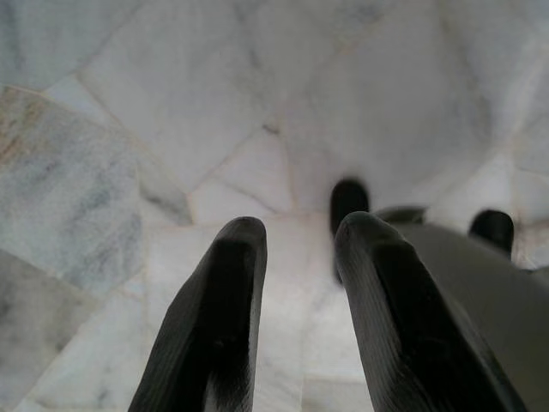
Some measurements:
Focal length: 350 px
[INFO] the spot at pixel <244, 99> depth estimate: 25 inches
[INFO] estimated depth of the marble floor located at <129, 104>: 26 inches
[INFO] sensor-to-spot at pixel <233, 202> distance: 26 inches
